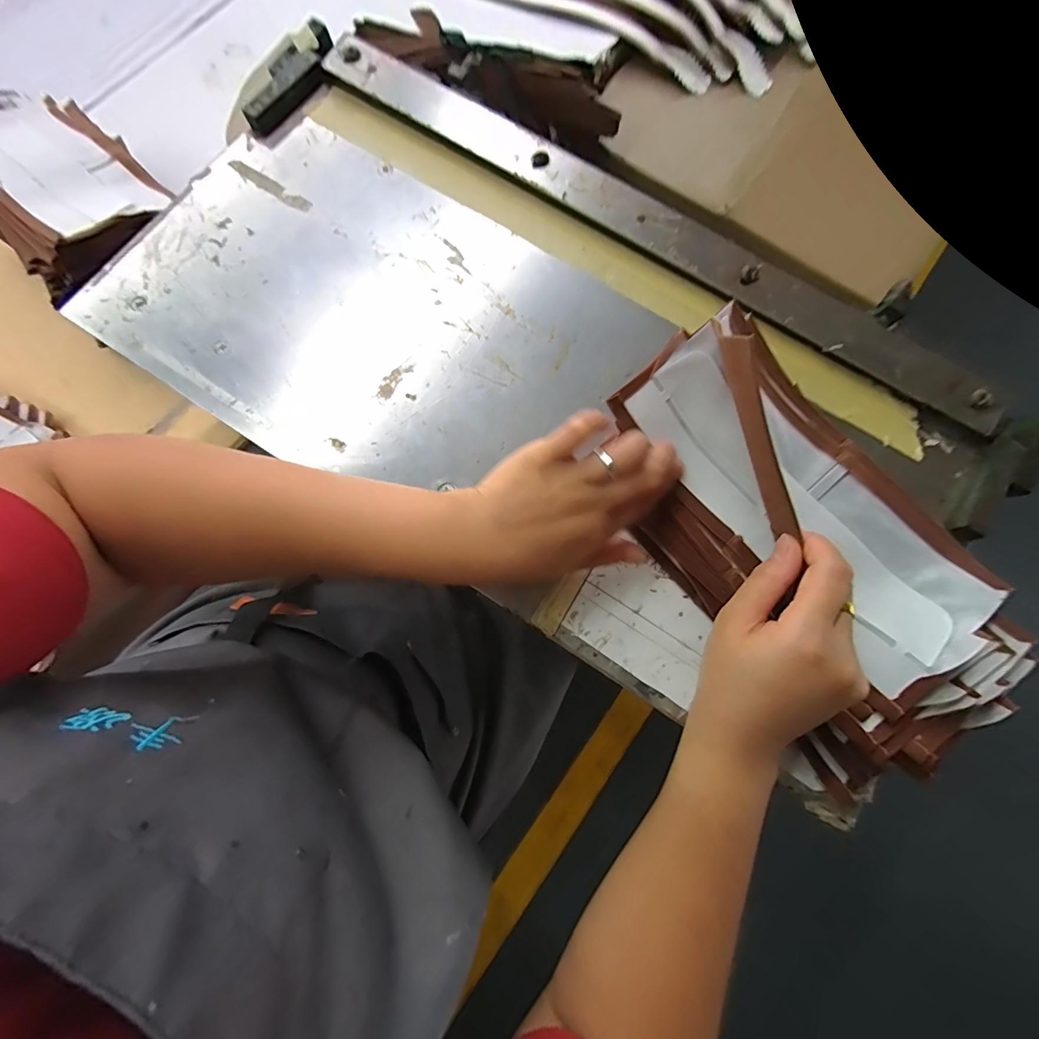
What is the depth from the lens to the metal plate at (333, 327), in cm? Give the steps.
Edge pixels: (196, 184), (604, 405)
Physical size across the view ≈ 34.1 cm
Size in the image = √((604 - 196)² + (405 - 184)²) = 464 px
Focal length ≈ 440 px
Distance = focal length · physical size / size in the image = 440 · 34.1 / 464 = 32.3 cm
